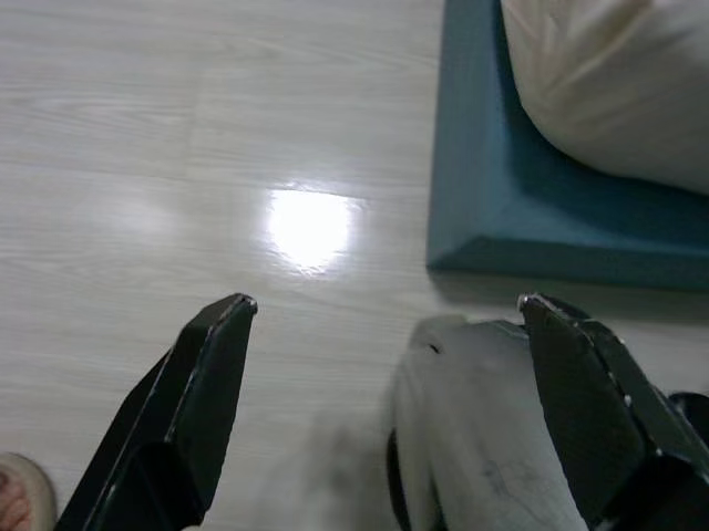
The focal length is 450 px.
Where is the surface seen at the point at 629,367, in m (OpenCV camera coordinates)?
(0.046, 0.018, 0.077)

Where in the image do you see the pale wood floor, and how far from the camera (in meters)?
(223, 166), 0.551 meters

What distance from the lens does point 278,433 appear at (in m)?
0.50

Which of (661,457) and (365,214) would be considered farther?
(365,214)

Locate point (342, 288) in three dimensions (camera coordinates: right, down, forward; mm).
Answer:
(-17, 29, 533)

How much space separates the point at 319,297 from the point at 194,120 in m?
0.27

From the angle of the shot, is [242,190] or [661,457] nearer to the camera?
[661,457]

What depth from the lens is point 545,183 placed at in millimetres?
344

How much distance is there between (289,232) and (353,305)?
11.5cm

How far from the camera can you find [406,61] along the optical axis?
1.933 ft

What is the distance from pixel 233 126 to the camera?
0.56m

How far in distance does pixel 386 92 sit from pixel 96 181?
370mm

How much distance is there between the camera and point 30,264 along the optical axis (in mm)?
518

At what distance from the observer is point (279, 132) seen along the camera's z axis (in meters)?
0.56

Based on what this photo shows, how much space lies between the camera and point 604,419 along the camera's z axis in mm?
75

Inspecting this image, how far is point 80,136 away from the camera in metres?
0.55

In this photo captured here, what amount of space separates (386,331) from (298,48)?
0.38 meters

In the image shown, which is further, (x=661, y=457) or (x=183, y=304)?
(x=183, y=304)
